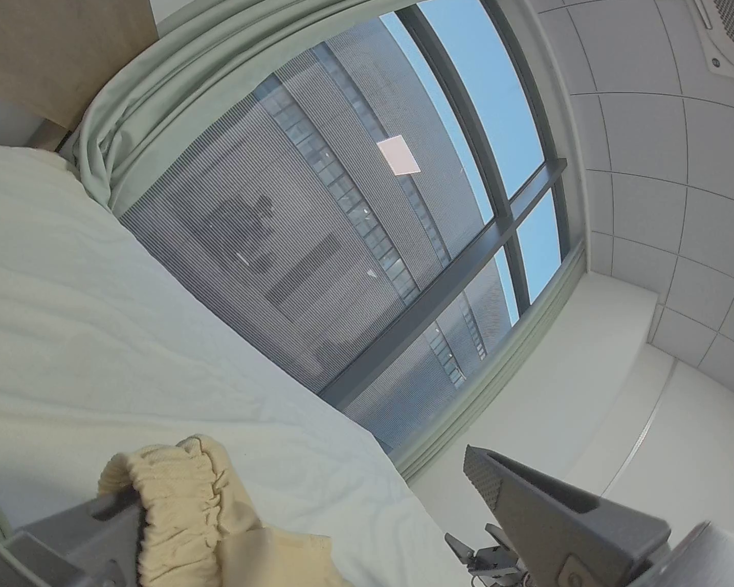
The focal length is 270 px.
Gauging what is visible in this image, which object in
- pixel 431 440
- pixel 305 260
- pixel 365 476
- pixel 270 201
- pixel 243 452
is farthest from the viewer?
pixel 431 440

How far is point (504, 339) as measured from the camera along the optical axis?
1.855 metres

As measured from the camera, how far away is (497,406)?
6.349ft

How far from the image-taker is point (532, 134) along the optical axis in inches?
69.25

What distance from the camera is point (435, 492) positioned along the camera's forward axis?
1.647m

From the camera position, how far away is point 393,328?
149.0 centimetres

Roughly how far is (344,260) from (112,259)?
931 millimetres

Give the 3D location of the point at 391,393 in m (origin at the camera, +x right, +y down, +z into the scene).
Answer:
(0.154, 0.599, 1.538)

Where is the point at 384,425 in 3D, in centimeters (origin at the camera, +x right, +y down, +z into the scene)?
(12.7, 84.8, 160.0)

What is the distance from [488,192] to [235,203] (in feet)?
4.854

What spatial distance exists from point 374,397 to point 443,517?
1.141m

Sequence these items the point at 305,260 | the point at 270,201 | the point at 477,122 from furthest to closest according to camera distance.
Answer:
the point at 477,122
the point at 305,260
the point at 270,201

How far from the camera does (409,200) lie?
4.382 ft

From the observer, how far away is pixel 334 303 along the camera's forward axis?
1.290 metres

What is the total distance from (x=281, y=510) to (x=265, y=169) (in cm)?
106.2

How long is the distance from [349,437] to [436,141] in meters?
1.502

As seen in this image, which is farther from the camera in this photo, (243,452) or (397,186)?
(397,186)

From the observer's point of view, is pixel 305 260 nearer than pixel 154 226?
No

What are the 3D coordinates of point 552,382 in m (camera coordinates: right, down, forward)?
(1.545, 0.683, 1.891)

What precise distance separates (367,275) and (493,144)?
1218mm

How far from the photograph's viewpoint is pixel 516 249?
5.735 ft

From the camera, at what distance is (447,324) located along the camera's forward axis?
163.0cm

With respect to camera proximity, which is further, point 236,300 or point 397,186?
point 397,186
